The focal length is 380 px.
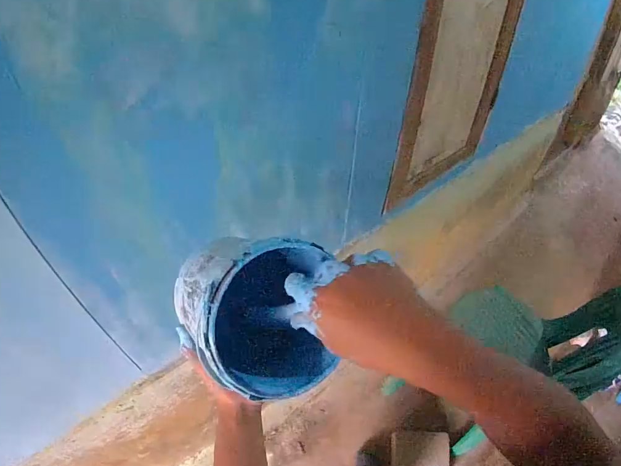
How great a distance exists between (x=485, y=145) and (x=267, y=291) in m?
1.068

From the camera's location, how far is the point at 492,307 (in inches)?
42.70

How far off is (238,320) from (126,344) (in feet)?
1.215

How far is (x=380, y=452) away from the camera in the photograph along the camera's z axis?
49.54 inches

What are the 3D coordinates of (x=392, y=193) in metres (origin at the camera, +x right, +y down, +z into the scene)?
(0.197, -0.099, 0.905)

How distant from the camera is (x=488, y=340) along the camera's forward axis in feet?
3.344

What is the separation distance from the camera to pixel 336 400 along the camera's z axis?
4.697 feet

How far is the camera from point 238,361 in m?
0.360

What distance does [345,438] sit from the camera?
4.281 ft

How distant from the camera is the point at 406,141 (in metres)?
0.802

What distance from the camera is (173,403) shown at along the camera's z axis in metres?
0.817

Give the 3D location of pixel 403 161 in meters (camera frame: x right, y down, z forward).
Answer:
(0.213, -0.169, 0.851)

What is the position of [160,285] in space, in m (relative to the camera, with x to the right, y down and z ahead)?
(-0.234, 0.077, 0.556)

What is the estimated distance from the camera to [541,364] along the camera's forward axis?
0.935m
